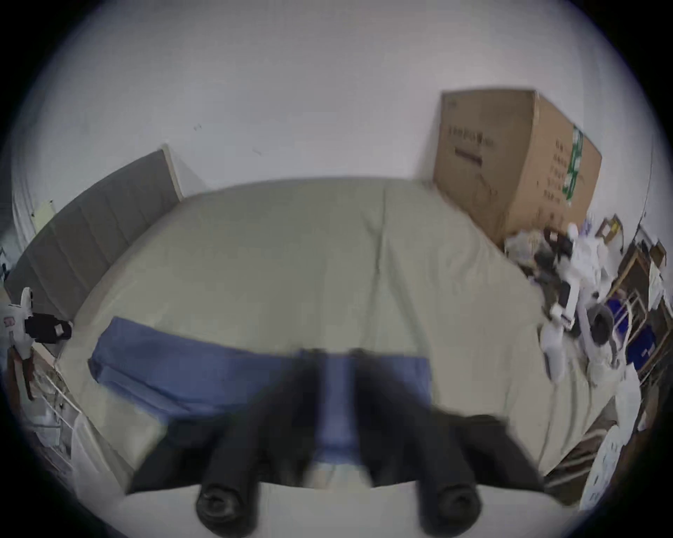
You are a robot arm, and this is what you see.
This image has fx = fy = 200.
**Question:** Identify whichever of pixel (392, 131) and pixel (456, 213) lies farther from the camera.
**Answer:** Pixel (392, 131).

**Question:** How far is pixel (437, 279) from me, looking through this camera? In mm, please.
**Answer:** About 396 mm.

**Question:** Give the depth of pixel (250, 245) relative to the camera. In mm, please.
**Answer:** About 517 mm.

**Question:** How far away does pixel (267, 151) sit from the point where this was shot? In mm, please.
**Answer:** About 858 mm.

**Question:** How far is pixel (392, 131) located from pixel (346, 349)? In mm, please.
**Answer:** About 969 mm.

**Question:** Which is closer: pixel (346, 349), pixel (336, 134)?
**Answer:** Pixel (346, 349).

